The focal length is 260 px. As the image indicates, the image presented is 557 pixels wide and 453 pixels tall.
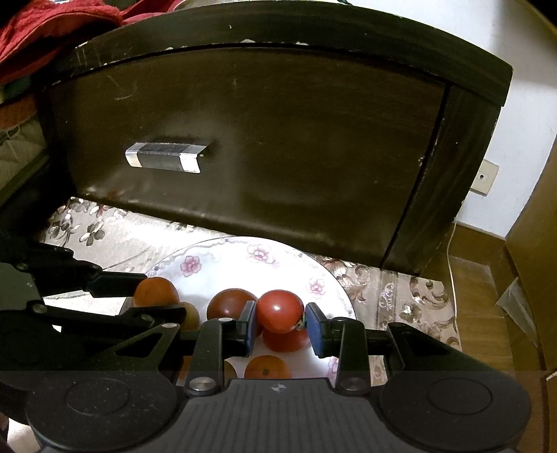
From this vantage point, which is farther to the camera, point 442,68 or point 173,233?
point 173,233

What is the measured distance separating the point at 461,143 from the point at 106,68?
32.3cm

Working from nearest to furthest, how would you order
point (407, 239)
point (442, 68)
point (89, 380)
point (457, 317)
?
point (89, 380), point (442, 68), point (407, 239), point (457, 317)

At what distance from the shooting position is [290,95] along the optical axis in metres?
0.16

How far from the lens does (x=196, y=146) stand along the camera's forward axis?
0.693 ft

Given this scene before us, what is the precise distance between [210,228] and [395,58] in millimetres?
244

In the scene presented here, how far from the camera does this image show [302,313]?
0.14 m

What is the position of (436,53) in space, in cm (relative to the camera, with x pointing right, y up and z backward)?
(10.1, 12.4, -10.8)

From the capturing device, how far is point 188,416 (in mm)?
43

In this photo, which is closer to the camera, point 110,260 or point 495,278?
point 110,260

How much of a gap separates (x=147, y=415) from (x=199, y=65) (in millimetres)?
216

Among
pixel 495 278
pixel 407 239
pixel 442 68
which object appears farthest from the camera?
pixel 495 278

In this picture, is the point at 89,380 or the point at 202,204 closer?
the point at 89,380

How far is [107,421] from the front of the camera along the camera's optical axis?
0.112 feet

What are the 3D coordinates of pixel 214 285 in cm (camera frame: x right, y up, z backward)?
(-5.9, -3.5, -22.4)

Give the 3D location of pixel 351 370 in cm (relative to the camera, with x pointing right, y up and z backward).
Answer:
(1.9, -3.3, -6.1)

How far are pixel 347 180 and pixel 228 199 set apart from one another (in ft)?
0.38

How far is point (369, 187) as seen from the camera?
0.653ft

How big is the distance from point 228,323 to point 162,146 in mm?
192

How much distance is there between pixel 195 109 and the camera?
0.19m

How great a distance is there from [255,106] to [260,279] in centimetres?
14.6

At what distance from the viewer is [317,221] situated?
23.8cm

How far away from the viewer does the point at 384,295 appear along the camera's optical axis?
0.23 m
